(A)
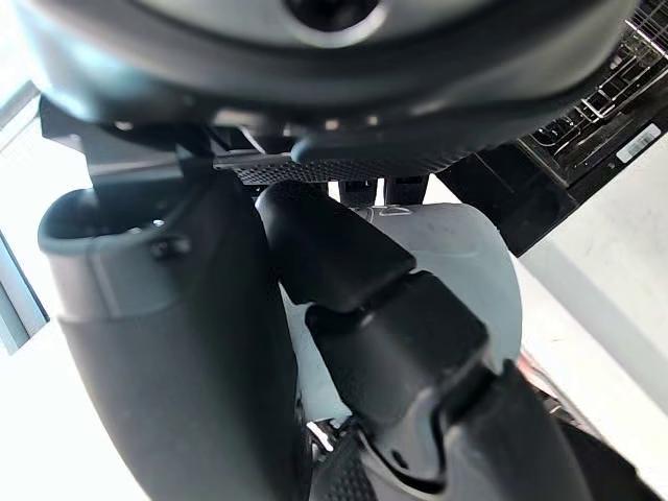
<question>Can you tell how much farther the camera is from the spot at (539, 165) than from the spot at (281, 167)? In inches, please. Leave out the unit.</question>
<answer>11.6</answer>
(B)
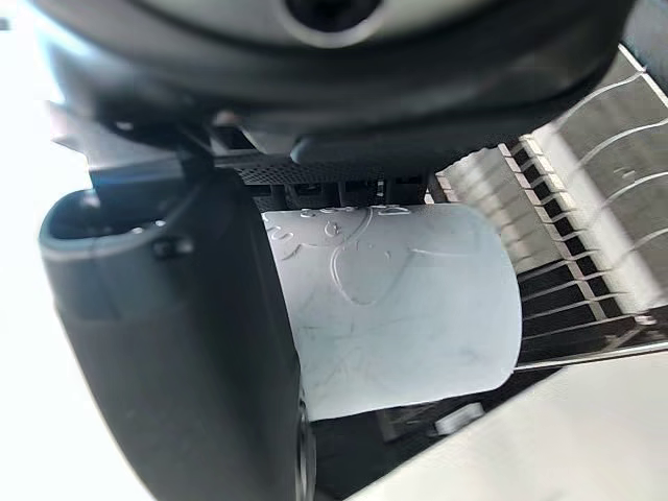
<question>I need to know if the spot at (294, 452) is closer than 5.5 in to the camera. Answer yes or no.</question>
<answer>Yes.</answer>
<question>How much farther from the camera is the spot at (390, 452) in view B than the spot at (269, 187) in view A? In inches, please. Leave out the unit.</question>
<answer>9.2</answer>
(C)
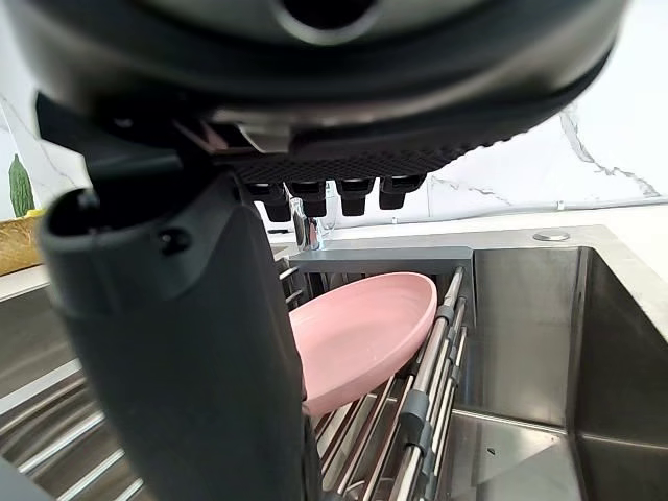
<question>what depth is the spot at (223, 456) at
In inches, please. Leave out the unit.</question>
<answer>2.4</answer>
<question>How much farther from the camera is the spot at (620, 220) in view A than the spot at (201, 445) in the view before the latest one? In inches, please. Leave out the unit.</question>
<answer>11.6</answer>
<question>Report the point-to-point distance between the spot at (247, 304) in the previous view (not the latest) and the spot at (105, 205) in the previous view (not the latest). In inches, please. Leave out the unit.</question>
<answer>1.0</answer>
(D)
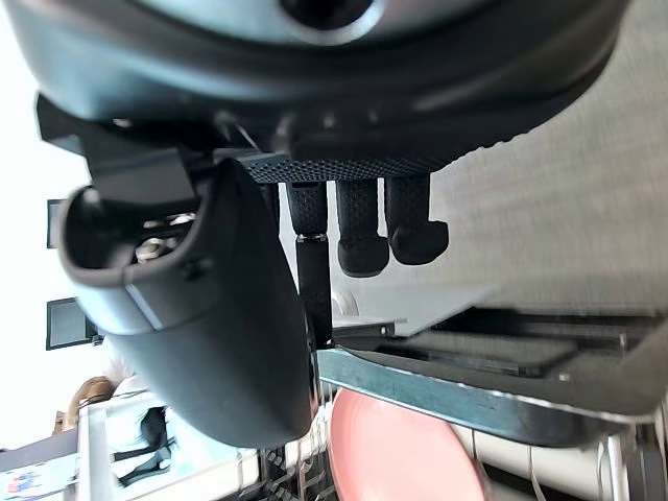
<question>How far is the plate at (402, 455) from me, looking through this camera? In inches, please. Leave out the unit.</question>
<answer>12.5</answer>
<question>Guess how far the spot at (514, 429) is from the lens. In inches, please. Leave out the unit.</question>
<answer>3.1</answer>
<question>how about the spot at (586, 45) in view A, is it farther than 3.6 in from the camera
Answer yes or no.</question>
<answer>No.</answer>
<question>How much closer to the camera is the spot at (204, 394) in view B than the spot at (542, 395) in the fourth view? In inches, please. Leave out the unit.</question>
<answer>1.0</answer>
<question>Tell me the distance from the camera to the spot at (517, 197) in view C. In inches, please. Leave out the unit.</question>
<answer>15.9</answer>
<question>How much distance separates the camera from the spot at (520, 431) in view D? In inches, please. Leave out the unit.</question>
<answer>3.0</answer>
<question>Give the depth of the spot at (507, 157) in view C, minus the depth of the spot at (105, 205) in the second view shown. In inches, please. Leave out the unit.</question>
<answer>13.7</answer>
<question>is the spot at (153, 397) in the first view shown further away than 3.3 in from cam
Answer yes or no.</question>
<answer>No.</answer>
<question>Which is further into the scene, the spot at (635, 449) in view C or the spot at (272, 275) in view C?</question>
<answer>spot at (635, 449) in view C</answer>
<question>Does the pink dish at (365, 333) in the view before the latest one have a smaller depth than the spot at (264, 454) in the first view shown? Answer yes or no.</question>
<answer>No.</answer>
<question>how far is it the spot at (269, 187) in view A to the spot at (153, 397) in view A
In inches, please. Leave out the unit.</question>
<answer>2.1</answer>
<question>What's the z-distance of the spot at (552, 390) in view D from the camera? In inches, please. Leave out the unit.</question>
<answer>3.0</answer>
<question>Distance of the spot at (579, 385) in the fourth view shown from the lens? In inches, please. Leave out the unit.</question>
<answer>3.0</answer>
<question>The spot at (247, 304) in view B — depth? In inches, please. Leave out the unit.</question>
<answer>2.1</answer>
